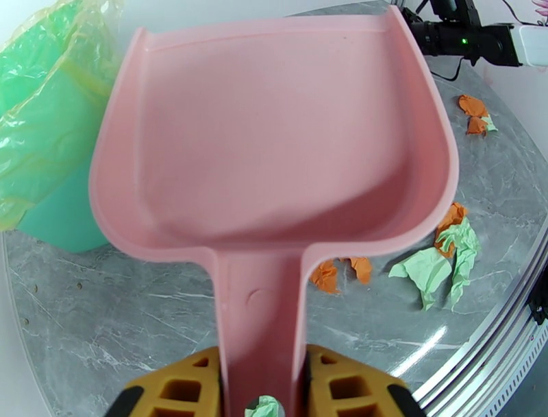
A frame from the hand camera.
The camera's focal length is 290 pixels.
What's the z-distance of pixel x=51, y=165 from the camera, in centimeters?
17.2 centimeters

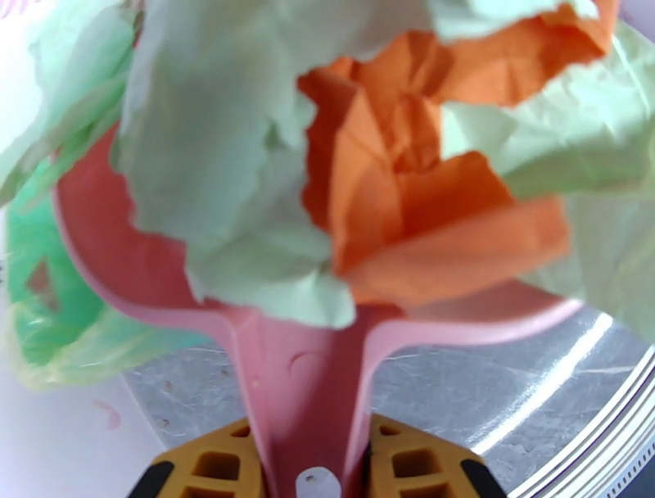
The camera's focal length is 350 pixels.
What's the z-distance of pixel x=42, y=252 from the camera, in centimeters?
25.6 centimeters

